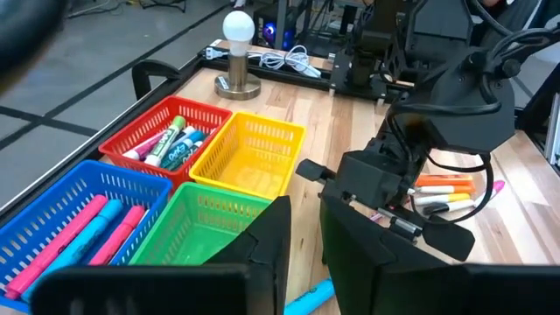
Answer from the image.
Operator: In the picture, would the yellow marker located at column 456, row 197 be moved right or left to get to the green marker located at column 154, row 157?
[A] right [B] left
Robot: B
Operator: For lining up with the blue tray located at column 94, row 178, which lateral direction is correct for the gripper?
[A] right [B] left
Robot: B
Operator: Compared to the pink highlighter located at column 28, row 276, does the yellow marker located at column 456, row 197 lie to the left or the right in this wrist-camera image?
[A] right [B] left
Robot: A
